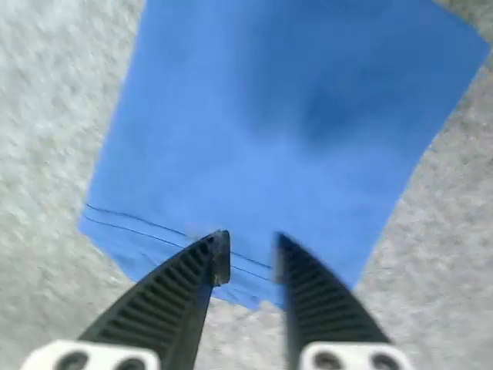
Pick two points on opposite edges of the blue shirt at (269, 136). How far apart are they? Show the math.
True size ~ 16.0 cm
Endpoints: (121, 90), (408, 179)
Size in pixels = sqrt((408 - 121)**2 + (179 - 90)**2) = 300 px
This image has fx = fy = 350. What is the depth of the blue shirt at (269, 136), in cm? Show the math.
Depth = focal length * true size / size in pixels = 350 * 16.0 / 300 = 18.7 cm
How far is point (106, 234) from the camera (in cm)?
21.9
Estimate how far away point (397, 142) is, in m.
0.174
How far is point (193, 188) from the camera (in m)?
0.200
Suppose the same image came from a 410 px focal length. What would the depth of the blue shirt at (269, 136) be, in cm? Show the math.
Depth = focal length * true size / size in pixels = 410 * 16.0 / 300 = 21.9 cm
